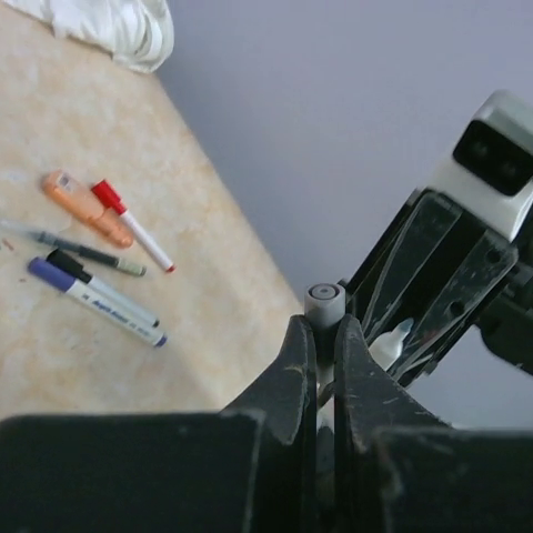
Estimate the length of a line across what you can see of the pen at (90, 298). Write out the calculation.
Real size ≈ 12.1 cm
Endpoints: (30, 262), (165, 343)
Size in pixels = √((165 - 30)² + (343 - 262)²) = 157 px
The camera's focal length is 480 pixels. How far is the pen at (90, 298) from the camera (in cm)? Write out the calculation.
Depth = focal length · real size / size in pixels = 480 · 12.1 / 157 = 37.0 cm
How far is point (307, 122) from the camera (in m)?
0.687
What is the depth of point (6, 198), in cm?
35.0
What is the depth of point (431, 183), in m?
0.269
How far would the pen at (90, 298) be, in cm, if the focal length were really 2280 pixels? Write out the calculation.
Depth = focal length · real size / size in pixels = 2280 · 12.1 / 157 = 175.7 cm
